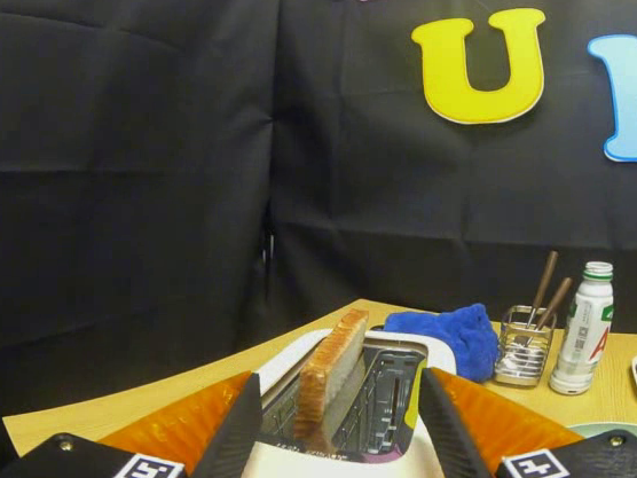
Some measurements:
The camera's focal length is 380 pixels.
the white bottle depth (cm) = 36.0
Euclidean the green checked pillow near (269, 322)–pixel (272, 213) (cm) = Not found.
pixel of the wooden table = (607, 404)
